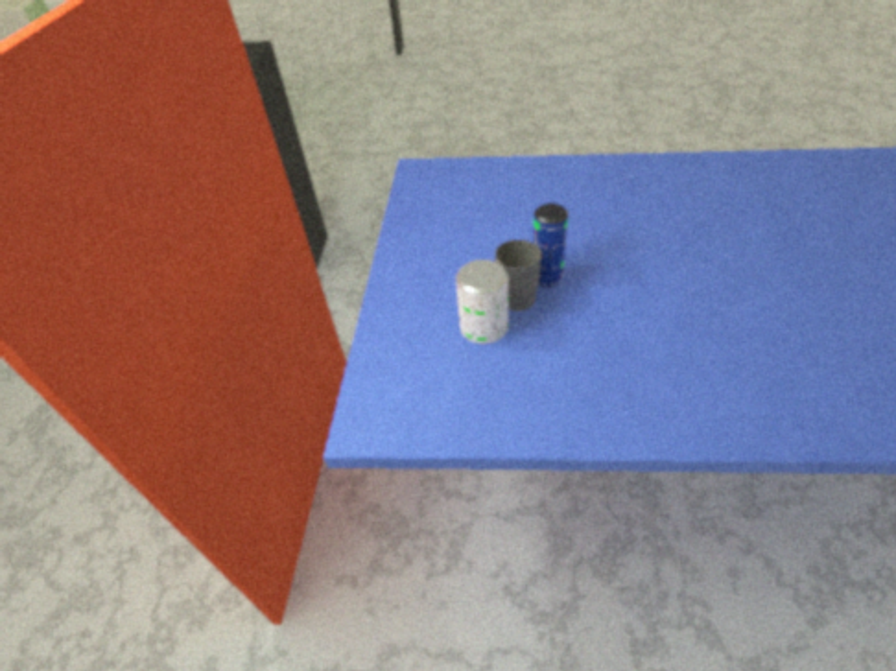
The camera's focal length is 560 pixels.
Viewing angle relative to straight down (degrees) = 44
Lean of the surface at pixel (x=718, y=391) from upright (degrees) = 90
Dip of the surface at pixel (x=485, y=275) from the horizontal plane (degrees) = 0
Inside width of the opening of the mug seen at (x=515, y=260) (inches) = 2.7
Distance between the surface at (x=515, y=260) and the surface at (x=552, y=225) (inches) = 3.6
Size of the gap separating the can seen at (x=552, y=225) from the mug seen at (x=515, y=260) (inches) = 0.4
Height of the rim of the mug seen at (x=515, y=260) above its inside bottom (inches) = 3.5
